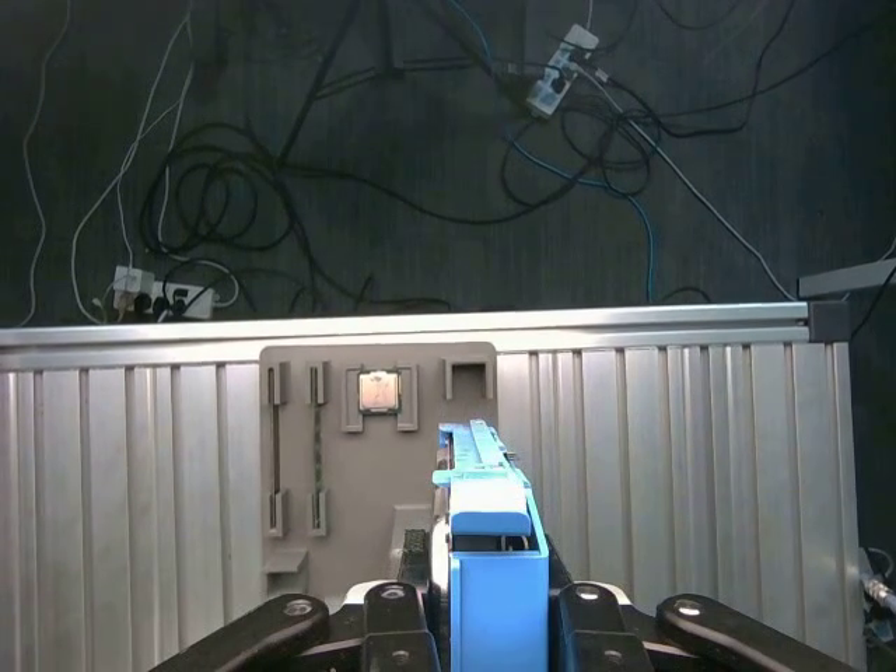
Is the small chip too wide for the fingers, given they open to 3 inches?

no

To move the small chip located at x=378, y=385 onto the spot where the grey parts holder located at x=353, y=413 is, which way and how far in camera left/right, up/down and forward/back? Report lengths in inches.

left 0.9, down 0.9, forward 0.1

